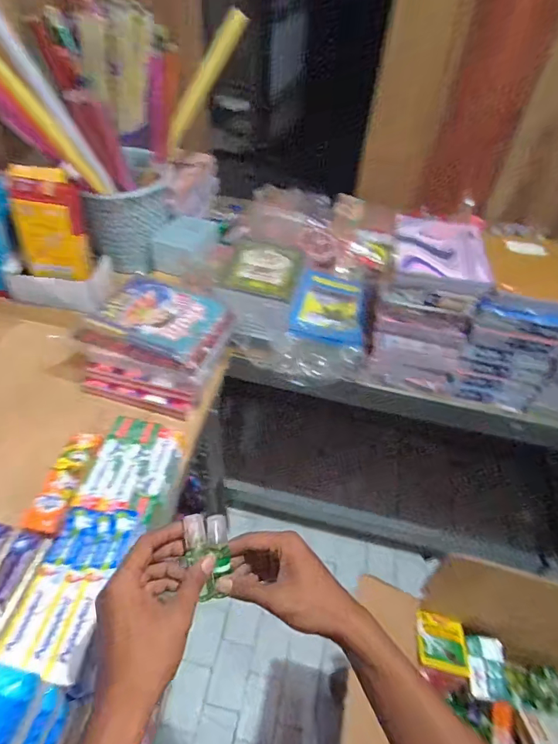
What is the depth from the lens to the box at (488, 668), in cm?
76.4
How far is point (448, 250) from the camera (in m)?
0.794
